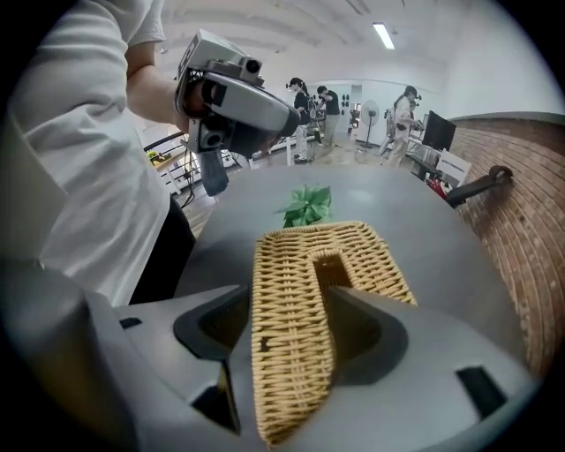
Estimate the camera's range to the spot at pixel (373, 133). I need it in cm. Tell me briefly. The depth of the spot at pixel (373, 133) is 341.8 cm.
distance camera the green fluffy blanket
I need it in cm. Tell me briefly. I can't spot any green fluffy blanket.
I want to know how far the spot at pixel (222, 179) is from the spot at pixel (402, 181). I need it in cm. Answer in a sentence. The direct distance between the spot at pixel (222, 179) and the spot at pixel (402, 181) works out to 148.6 cm.
